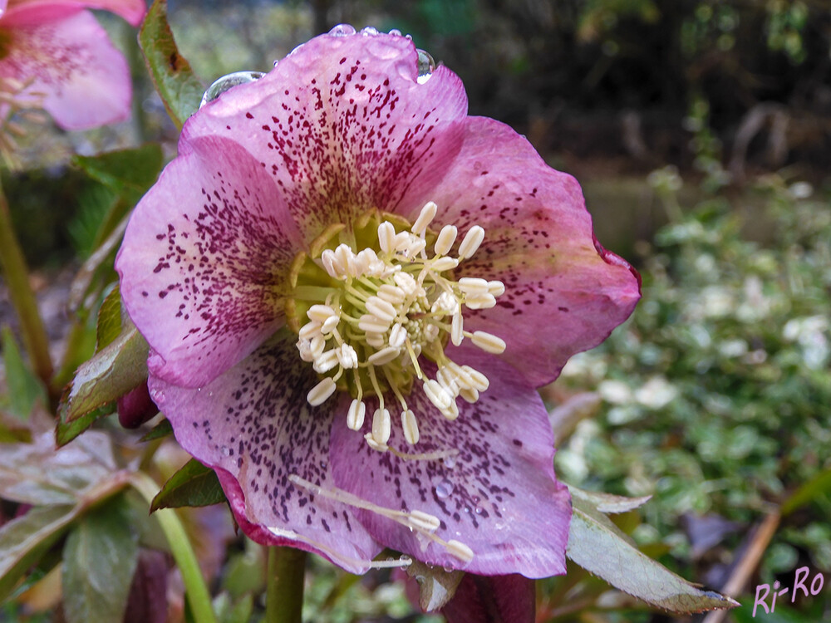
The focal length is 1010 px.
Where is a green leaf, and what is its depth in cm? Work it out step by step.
Position in the image: (632, 565)
Edge pixels: (571, 527), (734, 606)
Span in pixels = √((734 - 571)² + (606 - 527)²) = 181 px
Physical span ≈ 2.1 cm
Depth = focal length × physical span / span in pixels = 1010 × 2.1 / 181 = 11.7 cm
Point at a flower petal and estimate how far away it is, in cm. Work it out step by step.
Position in the image: (346, 126)
Edge pixels: (189, 131), (460, 121)
Span in pixels = √((460 - 189)² + (131 - 121)²) = 271 px
Physical span ≈ 3.3 cm
Depth = focal length × physical span / span in pixels = 1010 × 3.3 / 271 = 12.3 cm
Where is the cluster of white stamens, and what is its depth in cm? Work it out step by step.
Position in the image: (397, 324)
Edge pixels: (352, 429), (435, 204)
Span in pixels = √((435 - 352)² + (429 - 204)²) = 240 px
Physical span ≈ 3.1 cm
Depth = focal length × physical span / span in pixels = 1010 × 3.1 / 240 = 13.0 cm
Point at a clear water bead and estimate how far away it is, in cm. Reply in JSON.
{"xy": [228, 84], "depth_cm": 12.0}
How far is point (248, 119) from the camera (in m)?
0.114
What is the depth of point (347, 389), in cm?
13.2
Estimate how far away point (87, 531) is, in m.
0.150
